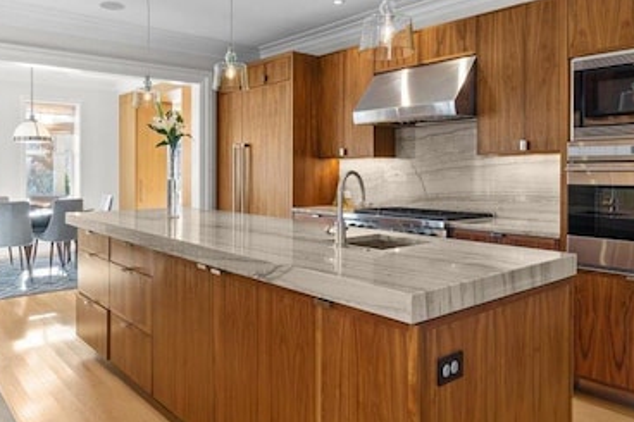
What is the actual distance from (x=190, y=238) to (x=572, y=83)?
7.76 feet

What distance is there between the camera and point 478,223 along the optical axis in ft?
12.3

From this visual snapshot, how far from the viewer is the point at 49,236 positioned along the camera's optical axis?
5.52 metres

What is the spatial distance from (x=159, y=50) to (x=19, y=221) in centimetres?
238

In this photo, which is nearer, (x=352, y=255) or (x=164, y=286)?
(x=352, y=255)

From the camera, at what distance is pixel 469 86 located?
12.6 feet

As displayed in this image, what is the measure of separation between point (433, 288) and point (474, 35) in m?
2.94

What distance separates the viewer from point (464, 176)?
434 cm

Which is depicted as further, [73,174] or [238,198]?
[73,174]

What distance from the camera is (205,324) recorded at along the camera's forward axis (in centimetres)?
216

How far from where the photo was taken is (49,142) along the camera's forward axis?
650cm

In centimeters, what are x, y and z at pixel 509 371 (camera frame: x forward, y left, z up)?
(176, -59, -50)

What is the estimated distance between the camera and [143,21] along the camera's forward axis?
15.5ft

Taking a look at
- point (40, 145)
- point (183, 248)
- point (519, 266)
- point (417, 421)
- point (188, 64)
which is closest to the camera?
point (417, 421)

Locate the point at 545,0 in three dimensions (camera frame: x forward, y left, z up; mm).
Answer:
(3453, -1463, 1376)

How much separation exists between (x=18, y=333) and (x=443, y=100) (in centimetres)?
364

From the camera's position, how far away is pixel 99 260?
10.1ft

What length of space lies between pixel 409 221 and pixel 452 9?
6.00 ft

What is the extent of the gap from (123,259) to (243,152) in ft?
9.06

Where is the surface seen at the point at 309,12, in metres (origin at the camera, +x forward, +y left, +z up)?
(4.65, 0.08, 1.84)

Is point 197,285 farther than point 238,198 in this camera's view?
No

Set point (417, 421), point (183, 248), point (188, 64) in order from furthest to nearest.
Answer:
point (188, 64) → point (183, 248) → point (417, 421)

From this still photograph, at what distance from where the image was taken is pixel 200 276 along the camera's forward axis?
217 cm
